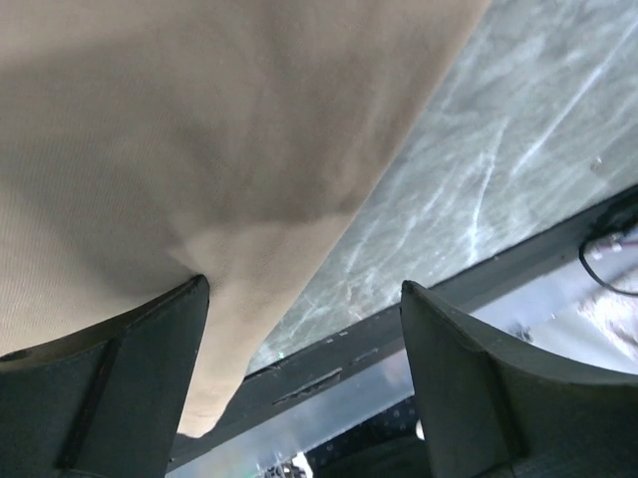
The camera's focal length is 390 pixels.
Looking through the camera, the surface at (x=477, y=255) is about 276 millimeters away.
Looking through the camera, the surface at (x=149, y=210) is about 110 millimeters away.
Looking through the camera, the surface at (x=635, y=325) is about 758 millimeters away.
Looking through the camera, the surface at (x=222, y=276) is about 145 millimeters away.
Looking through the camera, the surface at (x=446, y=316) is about 104 millimeters away.
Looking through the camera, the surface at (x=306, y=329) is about 241 millimeters away.
